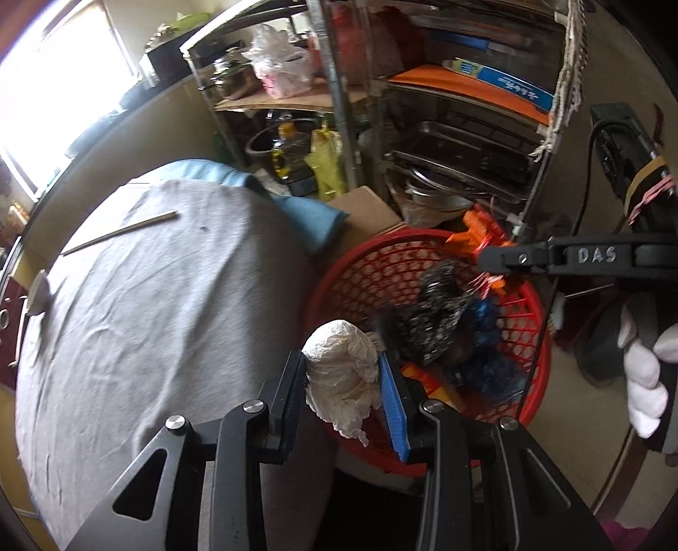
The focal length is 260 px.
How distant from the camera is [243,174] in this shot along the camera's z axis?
0.943 ft

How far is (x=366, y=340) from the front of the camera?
124mm

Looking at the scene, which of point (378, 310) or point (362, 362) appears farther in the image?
point (378, 310)

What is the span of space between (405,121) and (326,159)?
1.231 ft

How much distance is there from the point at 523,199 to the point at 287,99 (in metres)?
0.559

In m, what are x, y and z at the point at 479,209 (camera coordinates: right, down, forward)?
(0.114, -0.066, 0.181)

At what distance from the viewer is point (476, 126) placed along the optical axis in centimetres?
58.0

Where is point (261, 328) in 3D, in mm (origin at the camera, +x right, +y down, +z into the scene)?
(-57, 27, 184)

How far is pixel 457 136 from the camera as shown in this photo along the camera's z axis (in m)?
0.500

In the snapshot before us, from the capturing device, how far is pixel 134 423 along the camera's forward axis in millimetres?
160

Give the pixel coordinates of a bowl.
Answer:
[38,292]

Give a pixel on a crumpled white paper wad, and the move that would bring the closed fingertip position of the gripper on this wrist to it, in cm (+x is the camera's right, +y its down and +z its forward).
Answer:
(341, 373), offset (0.2, 0.4, -1.2)

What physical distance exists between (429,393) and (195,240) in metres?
0.290

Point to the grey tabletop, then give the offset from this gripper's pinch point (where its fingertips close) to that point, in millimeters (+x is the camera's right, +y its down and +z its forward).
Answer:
[161, 321], offset (-171, -5, 78)

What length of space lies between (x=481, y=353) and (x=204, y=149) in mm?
1658

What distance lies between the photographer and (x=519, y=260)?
0.439 feet

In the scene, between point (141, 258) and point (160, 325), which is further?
point (141, 258)

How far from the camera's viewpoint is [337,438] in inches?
7.17

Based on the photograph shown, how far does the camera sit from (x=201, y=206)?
0.266m

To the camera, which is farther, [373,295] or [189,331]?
[373,295]
